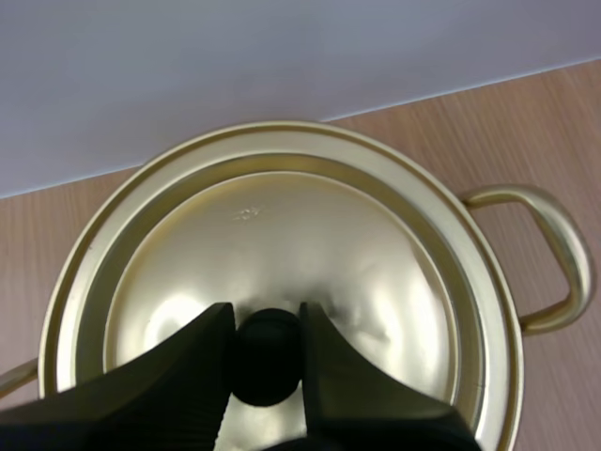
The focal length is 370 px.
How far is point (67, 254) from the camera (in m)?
0.22
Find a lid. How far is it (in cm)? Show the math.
Pixel: (255, 216)
Endpoints: (75, 246), (508, 299)
Apparent size = √((508 − 75)² + (299 − 246)²) = 436 px
Real size ≈ 16.0 cm
Distance from the camera = focal length × real size / apparent size = 370 × 16.0 / 436 = 13.6 cm
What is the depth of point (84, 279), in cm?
13.8
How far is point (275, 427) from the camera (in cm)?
12.7
